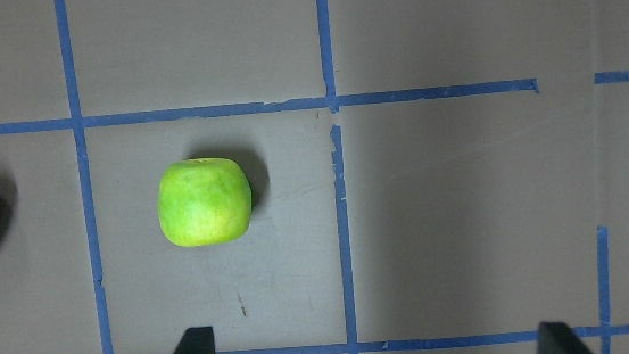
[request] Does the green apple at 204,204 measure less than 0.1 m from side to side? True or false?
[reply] true
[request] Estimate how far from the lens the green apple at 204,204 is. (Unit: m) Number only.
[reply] 0.422
